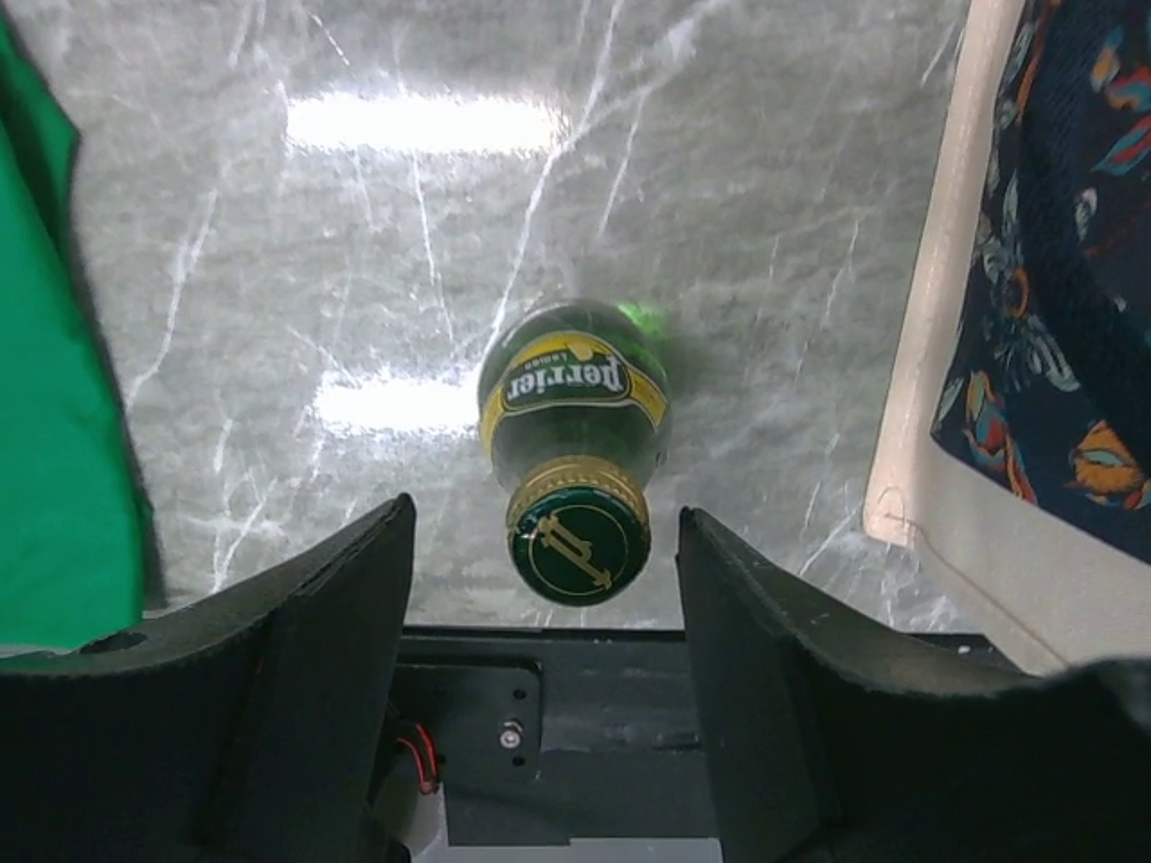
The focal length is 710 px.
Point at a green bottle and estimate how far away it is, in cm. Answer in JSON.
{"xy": [572, 382], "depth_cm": 18.6}
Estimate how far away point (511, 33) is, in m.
0.277
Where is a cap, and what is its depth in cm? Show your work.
Position in the image: (578, 513)
Endpoints: (573, 458), (584, 605)
Span in pixels = sqrt((584 - 573)**2 + (605 - 458)**2) = 147 px
Actual span ~ 2.8 cm
Depth = focal length * actual span / span in pixels = 710 * 2.8 / 147 = 13.5 cm
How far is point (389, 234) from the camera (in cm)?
29.8
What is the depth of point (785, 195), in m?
0.293
